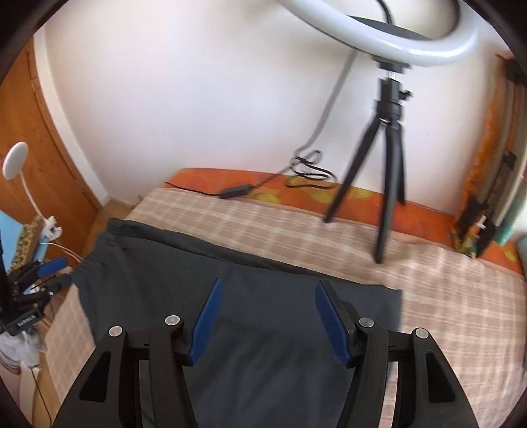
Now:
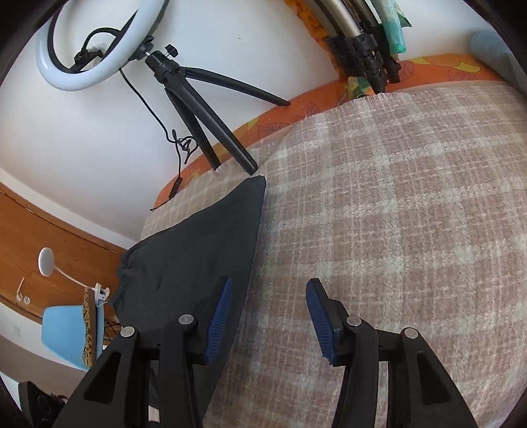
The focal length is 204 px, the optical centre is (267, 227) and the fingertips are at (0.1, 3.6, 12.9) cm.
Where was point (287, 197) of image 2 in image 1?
[410, 306]
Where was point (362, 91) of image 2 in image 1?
[471, 253]
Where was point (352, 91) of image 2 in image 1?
[465, 247]
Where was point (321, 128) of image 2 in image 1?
[440, 261]
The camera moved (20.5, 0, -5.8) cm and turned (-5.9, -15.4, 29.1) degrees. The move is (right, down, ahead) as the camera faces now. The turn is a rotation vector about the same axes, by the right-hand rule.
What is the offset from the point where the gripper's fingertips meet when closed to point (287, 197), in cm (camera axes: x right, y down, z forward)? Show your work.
In image 1: (410, 306)
Lens distortion: too large to triangulate
Depth ≈ 18.0 cm
Right of the camera = (x − centre x) × depth / focal length = (287 − 267) × 18.0 / 204 = 1.8 cm
Down from the camera = (y − centre y) × depth / focal length = (197 − 227) × 18.0 / 204 = -2.6 cm
From the fingertips = (right, down, depth) − fingertips = (1.8, -2.6, 18.0) − (0.1, 3.6, 12.9) = (1.7, -6.2, 5.1) cm
If I closed now, would that point be between the fingertips? no
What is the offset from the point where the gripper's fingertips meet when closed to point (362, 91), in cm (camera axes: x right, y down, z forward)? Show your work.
In image 1: (471, 253)
Lens distortion: too large to triangulate
Depth ≈ 14.7 cm
Right of the camera ≈ 9.2 cm
Down from the camera ≈ -13.2 cm
From the fingertips = (right, down, depth) − fingertips = (9.2, -13.2, 14.7) − (0.1, 3.6, 12.9) = (9.1, -16.8, 1.8) cm
If I closed now, would that point be between the fingertips? no
